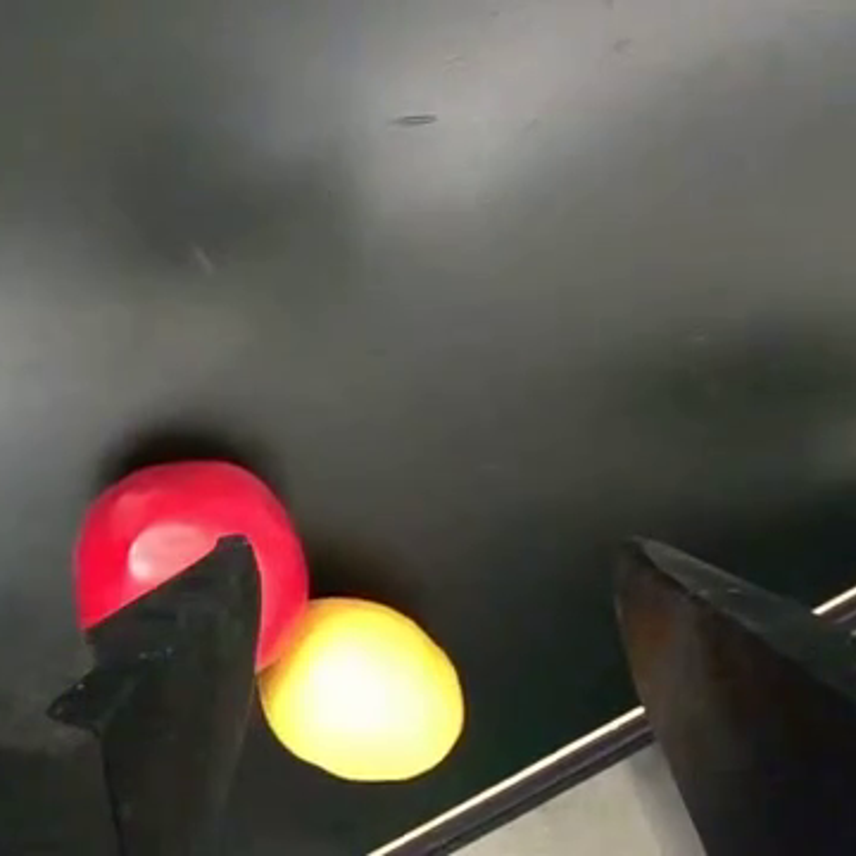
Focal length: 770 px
Turning the picture a quarter turn clockwise, is the red toy tomato at [162, 514] then above or below the yellow fruit at [357, 685]?
Above.
Which direction should the yellow fruit at [357, 685] be nudged, right or left, to bring it sideways toward the red toy tomato at [162, 514] in the picture?
Left.
